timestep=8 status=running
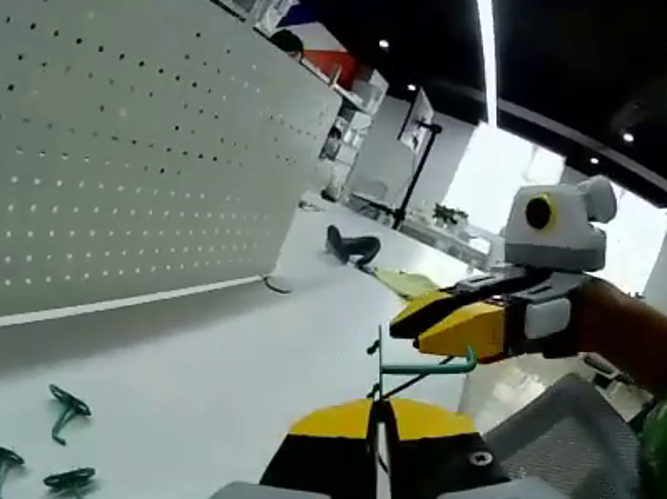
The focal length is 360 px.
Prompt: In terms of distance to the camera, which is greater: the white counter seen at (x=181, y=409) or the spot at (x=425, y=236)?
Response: spot at (x=425, y=236)

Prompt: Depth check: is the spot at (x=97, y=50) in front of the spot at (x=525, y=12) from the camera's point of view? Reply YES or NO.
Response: YES

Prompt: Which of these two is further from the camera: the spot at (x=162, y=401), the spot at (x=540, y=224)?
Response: spot at (x=162, y=401)

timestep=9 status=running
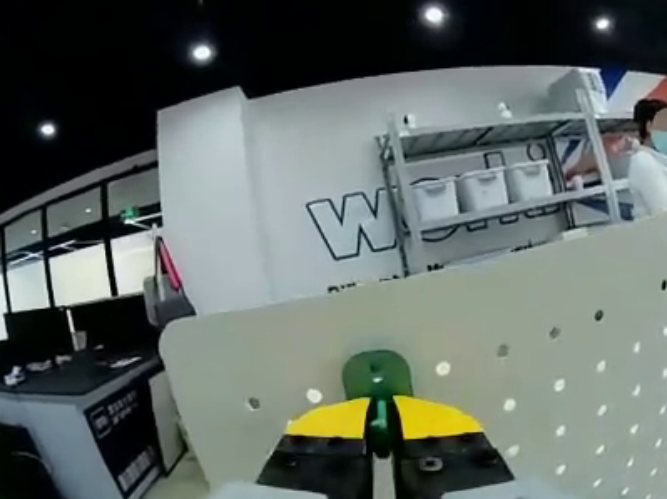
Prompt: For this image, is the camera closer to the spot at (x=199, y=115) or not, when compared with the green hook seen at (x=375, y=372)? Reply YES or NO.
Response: NO

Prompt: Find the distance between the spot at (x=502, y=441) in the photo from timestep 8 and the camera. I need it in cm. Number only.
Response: 30.7

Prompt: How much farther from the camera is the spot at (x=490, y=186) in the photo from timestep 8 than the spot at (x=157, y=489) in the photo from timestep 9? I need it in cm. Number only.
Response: 364.3

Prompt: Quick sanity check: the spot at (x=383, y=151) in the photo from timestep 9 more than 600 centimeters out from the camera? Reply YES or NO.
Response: NO

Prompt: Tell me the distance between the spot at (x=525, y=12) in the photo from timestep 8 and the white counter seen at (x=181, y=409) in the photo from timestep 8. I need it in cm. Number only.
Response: 350.8

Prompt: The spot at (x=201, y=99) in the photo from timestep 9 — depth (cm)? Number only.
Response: 240.4

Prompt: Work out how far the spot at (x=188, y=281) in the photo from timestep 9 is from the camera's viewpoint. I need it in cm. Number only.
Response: 232.6

